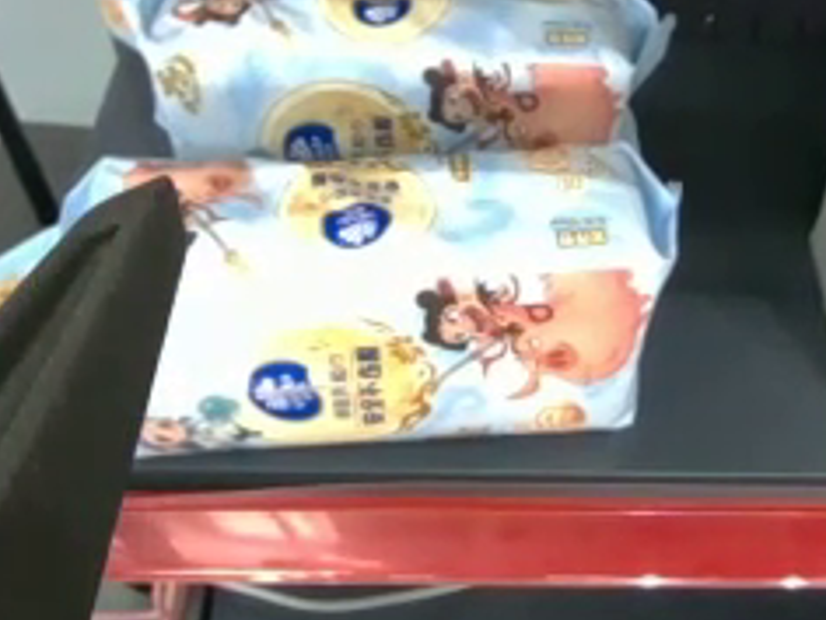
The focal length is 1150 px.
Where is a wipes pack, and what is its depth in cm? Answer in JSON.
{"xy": [418, 288], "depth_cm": 39.8}
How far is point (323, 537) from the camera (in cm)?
46.0
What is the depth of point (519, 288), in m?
0.40
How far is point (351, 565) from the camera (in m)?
0.46
